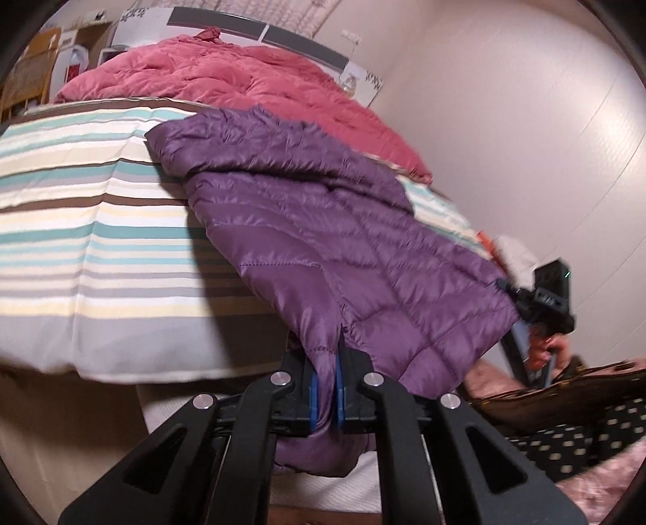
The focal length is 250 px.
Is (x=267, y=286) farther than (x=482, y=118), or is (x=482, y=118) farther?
(x=482, y=118)

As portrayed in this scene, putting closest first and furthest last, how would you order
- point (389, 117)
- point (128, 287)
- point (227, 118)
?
point (128, 287), point (227, 118), point (389, 117)

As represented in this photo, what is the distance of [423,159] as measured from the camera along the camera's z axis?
1813 millimetres

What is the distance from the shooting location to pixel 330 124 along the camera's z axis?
2.719 ft

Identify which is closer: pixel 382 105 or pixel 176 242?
pixel 176 242

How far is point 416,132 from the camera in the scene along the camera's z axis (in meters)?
1.856

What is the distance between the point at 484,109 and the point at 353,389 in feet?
6.875

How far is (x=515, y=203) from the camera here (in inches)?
46.82

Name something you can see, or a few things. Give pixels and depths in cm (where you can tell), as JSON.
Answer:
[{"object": "striped bed sheet", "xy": [81, 242]}, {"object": "pink duvet", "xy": [226, 81], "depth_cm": 65.5}]

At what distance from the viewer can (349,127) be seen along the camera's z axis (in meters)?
0.987

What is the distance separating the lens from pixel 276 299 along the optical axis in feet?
0.383

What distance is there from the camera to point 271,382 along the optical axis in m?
0.079

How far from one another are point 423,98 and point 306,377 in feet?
8.161

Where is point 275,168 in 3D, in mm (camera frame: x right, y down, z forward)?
(-57, -122, 286)

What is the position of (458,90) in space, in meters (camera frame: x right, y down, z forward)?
(1.137, -1.471, 1.438)

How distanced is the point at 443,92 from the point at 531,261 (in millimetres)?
1571

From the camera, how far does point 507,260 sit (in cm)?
99.0

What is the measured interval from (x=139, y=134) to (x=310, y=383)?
430 mm
